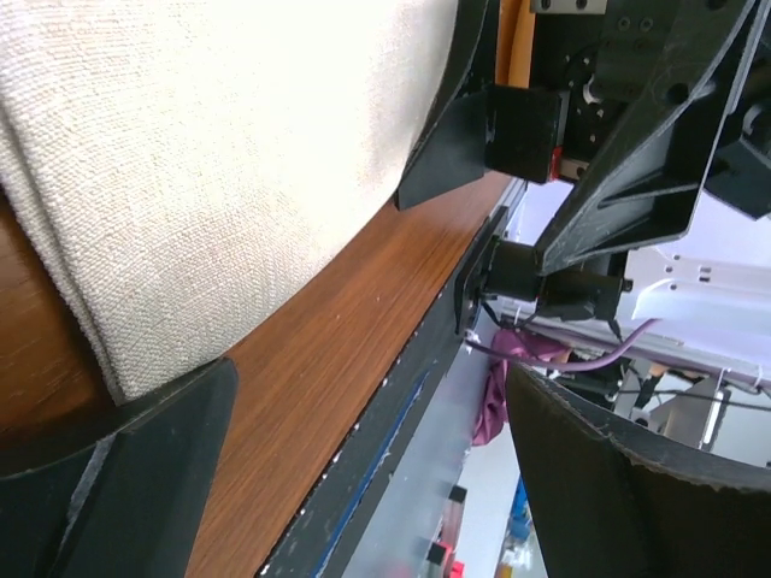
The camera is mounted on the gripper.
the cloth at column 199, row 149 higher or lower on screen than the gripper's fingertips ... higher
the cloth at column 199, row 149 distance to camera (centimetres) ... 11.8
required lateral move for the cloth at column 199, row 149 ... left
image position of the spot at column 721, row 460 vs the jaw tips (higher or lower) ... lower
